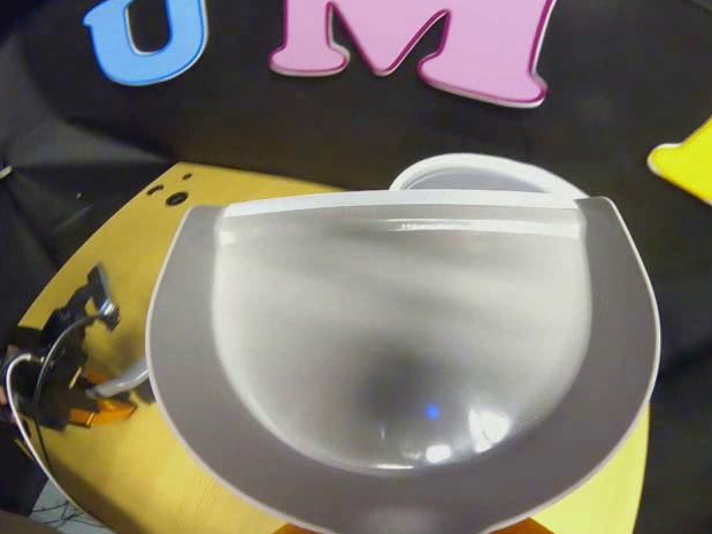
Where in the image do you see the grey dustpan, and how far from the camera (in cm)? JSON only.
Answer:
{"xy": [406, 332], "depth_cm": 15.0}

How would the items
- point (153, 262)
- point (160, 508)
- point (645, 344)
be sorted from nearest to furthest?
point (645, 344)
point (160, 508)
point (153, 262)

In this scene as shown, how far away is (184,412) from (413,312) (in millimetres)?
103

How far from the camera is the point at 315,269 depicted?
16.4 cm

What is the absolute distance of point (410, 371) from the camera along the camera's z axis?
14.4 centimetres

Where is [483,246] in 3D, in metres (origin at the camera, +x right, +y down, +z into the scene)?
(0.056, -0.011, 0.156)

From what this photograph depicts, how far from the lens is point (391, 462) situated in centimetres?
12.6

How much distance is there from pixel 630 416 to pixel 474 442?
6.5cm

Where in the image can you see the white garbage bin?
(474,173)

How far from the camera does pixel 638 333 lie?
11.3cm

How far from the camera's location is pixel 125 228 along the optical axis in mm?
625

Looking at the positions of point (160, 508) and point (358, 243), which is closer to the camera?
point (358, 243)

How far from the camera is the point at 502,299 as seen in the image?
150 millimetres

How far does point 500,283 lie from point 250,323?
113 millimetres

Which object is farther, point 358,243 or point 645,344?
point 358,243

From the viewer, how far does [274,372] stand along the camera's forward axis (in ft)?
0.490

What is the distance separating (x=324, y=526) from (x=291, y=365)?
80 mm

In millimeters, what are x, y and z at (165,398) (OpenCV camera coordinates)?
(-70, 49, 111)

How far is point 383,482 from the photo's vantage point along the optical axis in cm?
11.5
